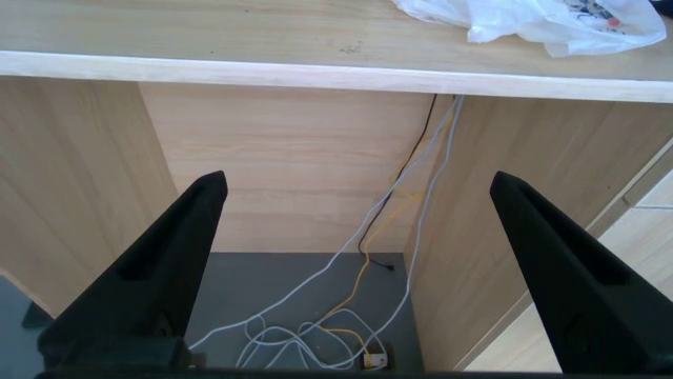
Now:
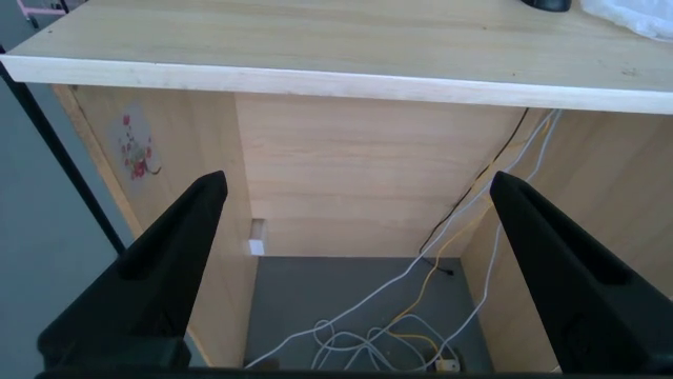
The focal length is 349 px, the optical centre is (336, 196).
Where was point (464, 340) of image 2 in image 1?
[394, 334]
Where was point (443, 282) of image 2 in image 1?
[382, 278]
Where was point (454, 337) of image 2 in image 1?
[382, 330]
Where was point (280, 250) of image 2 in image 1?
[220, 244]
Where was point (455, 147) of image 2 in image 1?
[370, 141]
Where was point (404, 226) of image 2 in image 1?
[338, 221]
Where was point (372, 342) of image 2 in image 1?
[301, 337]
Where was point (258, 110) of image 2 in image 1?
[164, 104]
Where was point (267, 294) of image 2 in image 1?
[204, 287]
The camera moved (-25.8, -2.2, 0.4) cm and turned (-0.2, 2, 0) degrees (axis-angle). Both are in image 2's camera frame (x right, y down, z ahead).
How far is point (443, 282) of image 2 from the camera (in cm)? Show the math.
Same point in image 1: (382, 278)
Lens distortion: small
Without the rotation = (382, 278) rotated by (0.2, -2, 0) degrees = (370, 276)
Disparity in x = 370 - 443 = -73 px
Pixels from centre = 370 - 336 = 34 px
Depth = (focal length * move right - pixels from centre * move ahead) / disparity = (349 * (-25.8) - 34 * 0.4) / (-73) = (-9004.2 - 13.6) / (-73) = -9017.8 / (-73) = 123.5 cm
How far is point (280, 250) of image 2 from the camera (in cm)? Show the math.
Same point in image 1: (220, 244)
Lens distortion: small
Without the rotation = (220, 244) rotated by (0.2, -2, 0) degrees = (206, 243)
Disparity in x = 206 - 280 = -74 px
Pixels from centre = 206 - 336 = -130 px
Depth = (focal length * move right - pixels from centre * move ahead) / disparity = (349 * (-25.8) - (-130) * 0.4) / (-74) = (-9004.2 - (-52)) / (-74) = -8952.2 / (-74) = 121.0 cm
